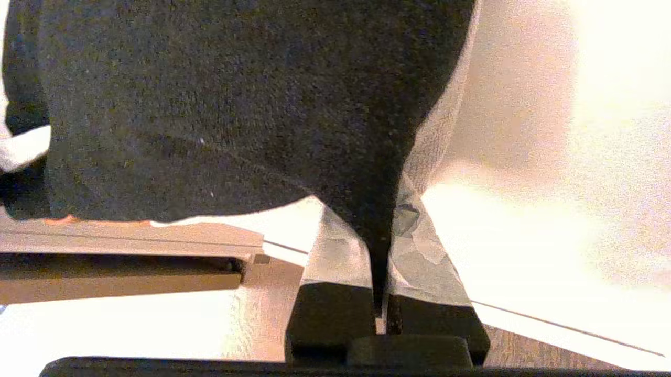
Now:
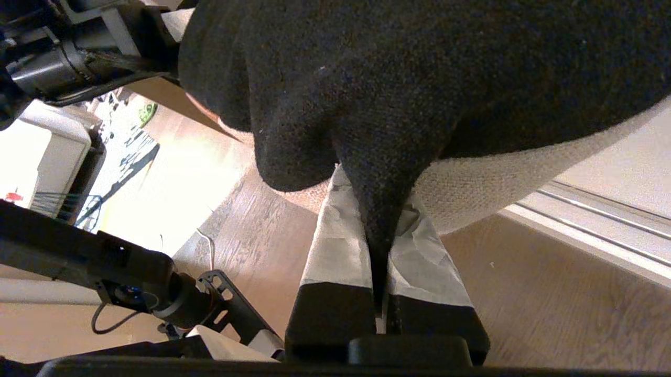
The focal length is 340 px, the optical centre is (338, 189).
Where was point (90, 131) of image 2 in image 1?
out of view
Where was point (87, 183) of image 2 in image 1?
out of view
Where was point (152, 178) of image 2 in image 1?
[22, 315]
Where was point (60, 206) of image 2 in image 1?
out of view
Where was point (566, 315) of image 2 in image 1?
out of view
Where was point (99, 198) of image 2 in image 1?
out of view
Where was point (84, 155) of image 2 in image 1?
out of view
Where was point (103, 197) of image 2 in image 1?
out of view
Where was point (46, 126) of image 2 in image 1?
out of view
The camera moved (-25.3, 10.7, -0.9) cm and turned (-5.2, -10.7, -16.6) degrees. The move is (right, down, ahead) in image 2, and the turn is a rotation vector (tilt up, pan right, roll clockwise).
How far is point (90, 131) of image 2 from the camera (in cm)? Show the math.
In image 1: out of view, so can't triangulate
Estimated depth ≈ 291.0 cm
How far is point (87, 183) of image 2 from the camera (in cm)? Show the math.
In image 1: out of view, so can't triangulate
Estimated depth ≈ 283.2 cm
